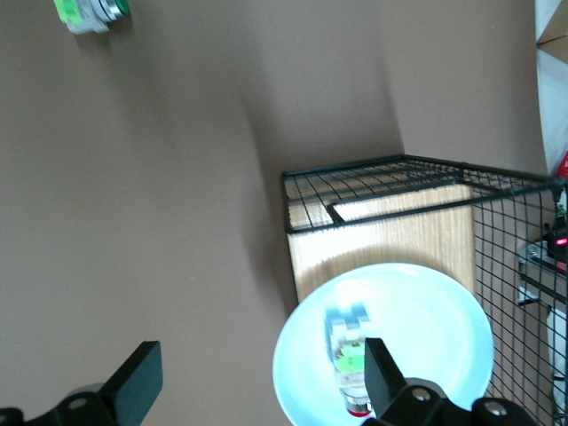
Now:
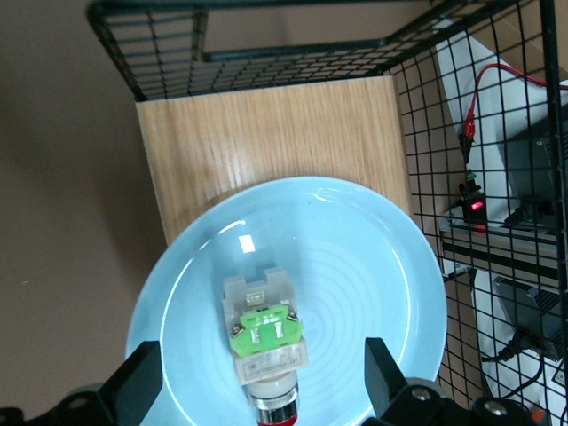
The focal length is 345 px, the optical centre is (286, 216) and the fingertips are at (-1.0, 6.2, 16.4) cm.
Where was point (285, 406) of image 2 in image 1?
[364, 403]
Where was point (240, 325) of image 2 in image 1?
[341, 353]
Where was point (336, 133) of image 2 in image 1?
[418, 224]
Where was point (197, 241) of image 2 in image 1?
[317, 299]
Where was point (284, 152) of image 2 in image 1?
[378, 237]
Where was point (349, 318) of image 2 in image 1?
[417, 349]
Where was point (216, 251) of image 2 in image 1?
[328, 302]
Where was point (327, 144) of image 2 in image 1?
[410, 231]
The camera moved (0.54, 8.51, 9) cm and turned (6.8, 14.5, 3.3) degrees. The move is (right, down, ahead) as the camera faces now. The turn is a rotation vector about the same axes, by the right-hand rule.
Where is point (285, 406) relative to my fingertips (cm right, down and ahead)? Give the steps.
Match in image 1: (364, 403)
Lens distortion: small
Corrected for the turn = (364, 403) rotated by (-6.8, -14.5, -3.3) degrees = (290, 451)
Disparity in y = 451 - 406 = 45 px
Pixels from centre = 451 - 216 = 235 px
Depth = (focal length * move down - pixels from centre * move ahead) / disparity = (345 * 8.51 - 235 * 9) / 45 = (2935.95 - 2115) / 45 = 820.95 / 45 = 18.2 cm
Right of the camera = (x - centre x) * depth / focal length = (285 - 286) * 18.2 / 345 = -0.1 cm
Down from the camera = (y - centre y) * depth / focal length = (406 - 216) * 18.2 / 345 = 10.0 cm
Offset = (right, down, depth) - fingertips = (-0.1, 10.0, 18.2) - (-1.0, 6.2, 16.4) = (0.9, 3.8, 1.8) cm
Between the fingers? no
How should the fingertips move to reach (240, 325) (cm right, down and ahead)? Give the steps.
Match in image 1: (341, 353)
Lens distortion: small
Corrected for the turn = (341, 353) rotated by (-6.8, -14.5, -3.3) degrees = (263, 400)
Disparity in y = 400 - 325 = 75 px
Pixels from centre = 400 - 216 = 184 px
Depth = (focal length * move down - pixels from centre * move ahead) / disparity = (345 * 8.51 - 184 * 9) / 75 = (2935.95 - 1656) / 75 = 1279.95 / 75 = 17.1 cm
Right of the camera = (x - centre x) * depth / focal length = (240 - 286) * 17.1 / 345 = -2.3 cm
Down from the camera = (y - centre y) * depth / focal length = (325 - 216) * 17.1 / 345 = 5.4 cm
Offset = (right, down, depth) - fingertips = (-2.3, 5.4, 17.1) - (-1.0, 6.2, 16.4) = (-1.3, -0.8, 0.7) cm
Between the fingers? maybe
